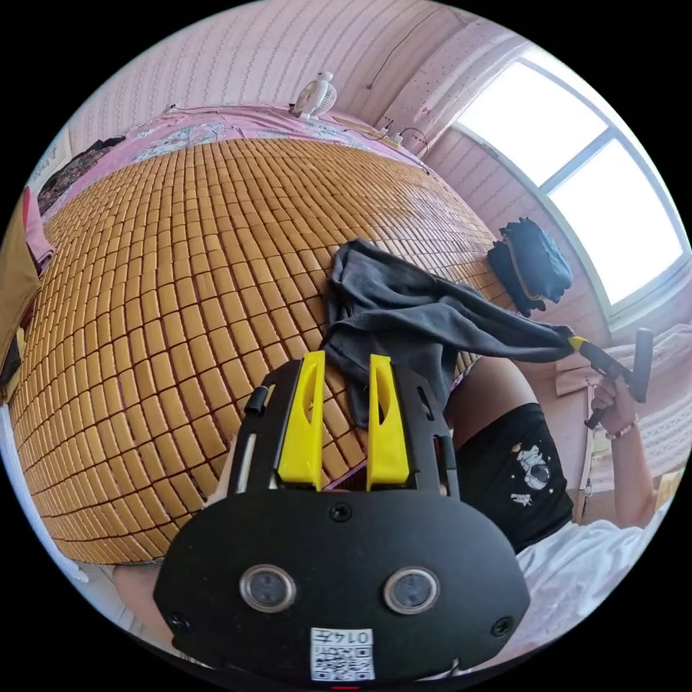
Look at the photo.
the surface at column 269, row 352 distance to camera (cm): 19.9
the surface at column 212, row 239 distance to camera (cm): 21.1
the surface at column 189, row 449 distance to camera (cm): 13.8
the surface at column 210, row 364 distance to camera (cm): 17.1
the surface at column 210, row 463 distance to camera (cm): 14.2
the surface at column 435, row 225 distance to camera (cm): 46.5
